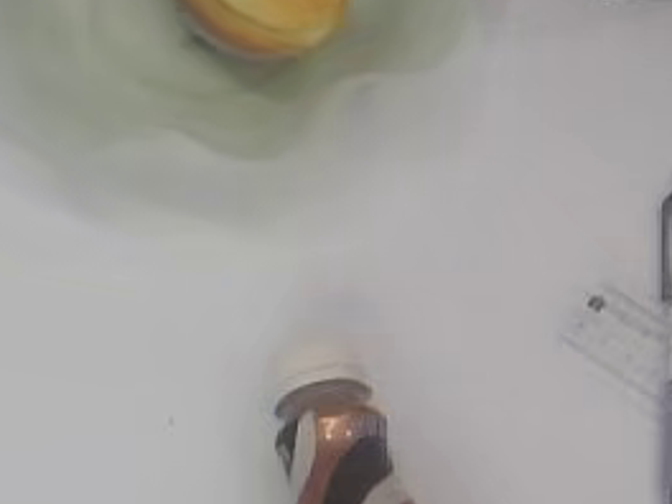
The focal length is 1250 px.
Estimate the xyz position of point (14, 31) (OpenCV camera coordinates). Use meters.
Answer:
(-0.121, -0.083, 0.478)

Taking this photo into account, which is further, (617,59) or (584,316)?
(617,59)

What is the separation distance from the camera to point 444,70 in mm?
510

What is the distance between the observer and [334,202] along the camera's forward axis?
0.479 meters

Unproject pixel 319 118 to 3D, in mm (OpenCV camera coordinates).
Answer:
(-7, -52, 499)

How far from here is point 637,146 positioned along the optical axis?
0.497 m

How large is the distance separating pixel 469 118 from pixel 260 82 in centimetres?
8.3

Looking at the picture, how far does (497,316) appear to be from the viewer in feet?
1.504

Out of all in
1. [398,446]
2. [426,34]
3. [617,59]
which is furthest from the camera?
[617,59]

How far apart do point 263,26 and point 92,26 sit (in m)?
0.090

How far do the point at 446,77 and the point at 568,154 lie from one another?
5.8 centimetres

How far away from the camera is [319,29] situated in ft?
1.506

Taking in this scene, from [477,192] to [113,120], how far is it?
14.2cm

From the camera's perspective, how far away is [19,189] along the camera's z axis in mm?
476

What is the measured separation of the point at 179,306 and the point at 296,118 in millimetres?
84

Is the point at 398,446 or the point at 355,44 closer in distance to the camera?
the point at 398,446

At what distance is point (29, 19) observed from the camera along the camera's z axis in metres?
0.494

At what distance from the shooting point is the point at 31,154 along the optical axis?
48.4 centimetres

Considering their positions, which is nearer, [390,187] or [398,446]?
[398,446]

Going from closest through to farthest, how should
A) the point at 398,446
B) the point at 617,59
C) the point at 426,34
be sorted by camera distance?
the point at 398,446, the point at 426,34, the point at 617,59

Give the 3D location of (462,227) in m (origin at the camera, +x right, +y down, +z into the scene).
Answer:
(0.047, -0.009, 0.476)

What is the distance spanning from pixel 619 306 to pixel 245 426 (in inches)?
5.53

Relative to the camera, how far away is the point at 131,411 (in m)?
0.435
